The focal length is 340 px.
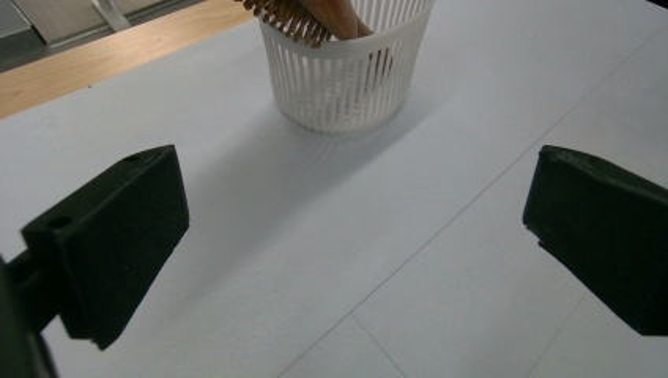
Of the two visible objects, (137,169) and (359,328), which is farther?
(359,328)

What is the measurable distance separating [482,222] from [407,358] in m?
0.112

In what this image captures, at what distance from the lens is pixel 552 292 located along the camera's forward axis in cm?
22.4

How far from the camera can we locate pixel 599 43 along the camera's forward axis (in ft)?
1.245

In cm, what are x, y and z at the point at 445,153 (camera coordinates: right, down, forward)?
(9.2, -3.0, 28.4)

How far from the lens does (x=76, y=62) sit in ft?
1.173

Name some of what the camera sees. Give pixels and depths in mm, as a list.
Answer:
- basket (347,77): 232 mm

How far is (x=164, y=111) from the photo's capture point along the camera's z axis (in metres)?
0.295

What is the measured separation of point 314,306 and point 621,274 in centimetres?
17.1

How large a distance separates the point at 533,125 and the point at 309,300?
25.0cm

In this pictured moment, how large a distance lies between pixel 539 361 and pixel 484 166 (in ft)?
0.472

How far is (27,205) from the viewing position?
24.0 cm

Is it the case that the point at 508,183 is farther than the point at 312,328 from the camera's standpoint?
Yes

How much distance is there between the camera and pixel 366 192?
0.260 metres

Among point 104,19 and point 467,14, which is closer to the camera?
point 467,14

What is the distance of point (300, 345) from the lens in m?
0.200

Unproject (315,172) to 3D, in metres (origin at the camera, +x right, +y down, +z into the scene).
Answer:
(-0.014, -0.013, 0.268)

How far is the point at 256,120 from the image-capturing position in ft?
0.966
